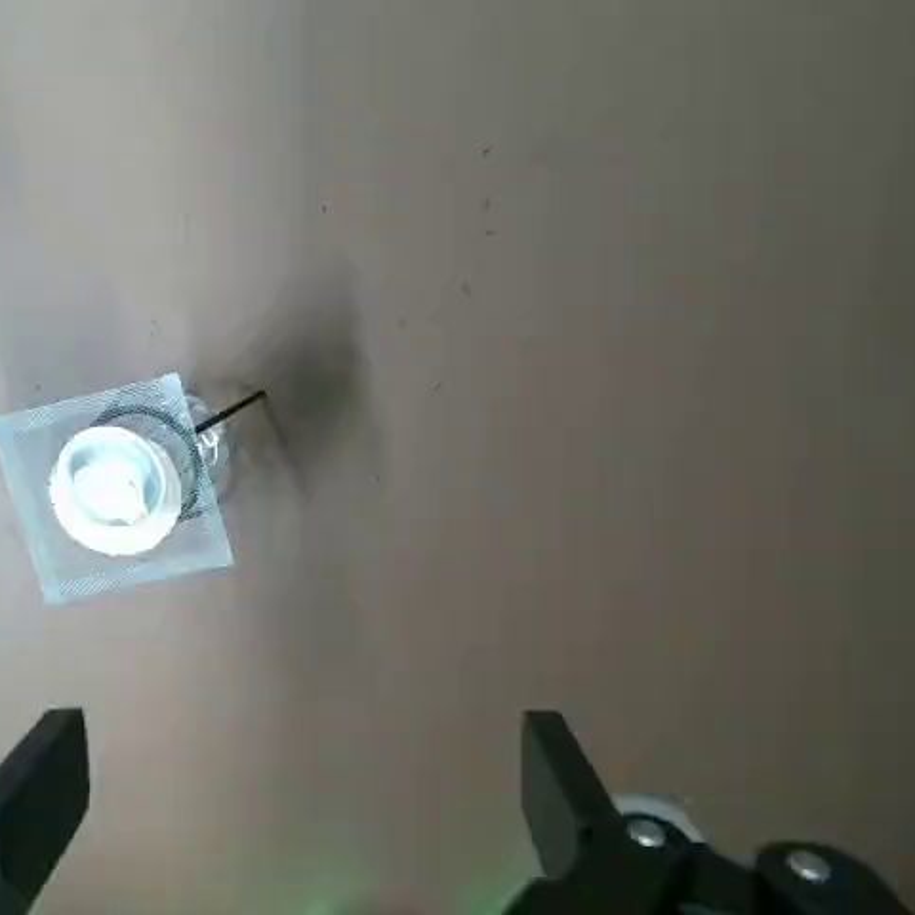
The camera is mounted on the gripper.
Query: The gripper tips — how far from the white crucible, in mm?
Result: 350 mm
Query: How far away along the pointing direction is the modeling clay sample from the gripper fingertips, in mm?
Result: 308 mm
Query: How far is the modeling clay sample laterally from where the fingertips are, in mm?
Result: left 141 mm
